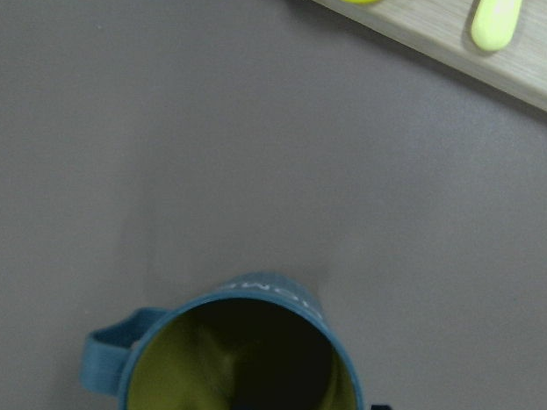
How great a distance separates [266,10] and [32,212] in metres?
0.186

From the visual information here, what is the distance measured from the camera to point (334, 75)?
0.242 m

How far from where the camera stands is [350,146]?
239 millimetres

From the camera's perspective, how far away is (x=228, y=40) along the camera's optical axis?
0.805 feet

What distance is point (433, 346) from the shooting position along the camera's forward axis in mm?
231

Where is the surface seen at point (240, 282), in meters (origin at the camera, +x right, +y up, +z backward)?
(-0.017, -0.040, -0.208)

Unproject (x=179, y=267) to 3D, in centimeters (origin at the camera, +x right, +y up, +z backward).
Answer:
(-5.5, -3.7, -23.9)

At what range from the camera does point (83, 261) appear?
0.790ft

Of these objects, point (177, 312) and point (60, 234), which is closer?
point (177, 312)

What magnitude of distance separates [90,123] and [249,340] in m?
0.159

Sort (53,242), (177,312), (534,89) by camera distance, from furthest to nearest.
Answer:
(53,242), (534,89), (177,312)

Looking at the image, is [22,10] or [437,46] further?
[22,10]

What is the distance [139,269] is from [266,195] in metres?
0.087

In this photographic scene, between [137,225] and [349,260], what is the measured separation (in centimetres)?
12.7

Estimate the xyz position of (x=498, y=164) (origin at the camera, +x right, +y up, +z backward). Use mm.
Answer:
(131, 24, -235)

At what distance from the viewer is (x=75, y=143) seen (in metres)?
0.245

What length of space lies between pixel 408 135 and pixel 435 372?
13.7cm

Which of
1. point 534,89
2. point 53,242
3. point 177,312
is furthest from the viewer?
point 53,242

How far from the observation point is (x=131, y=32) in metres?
0.248

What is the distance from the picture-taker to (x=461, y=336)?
0.757 ft

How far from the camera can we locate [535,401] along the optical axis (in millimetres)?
227

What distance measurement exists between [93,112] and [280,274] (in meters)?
0.148

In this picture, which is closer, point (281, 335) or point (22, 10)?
point (281, 335)
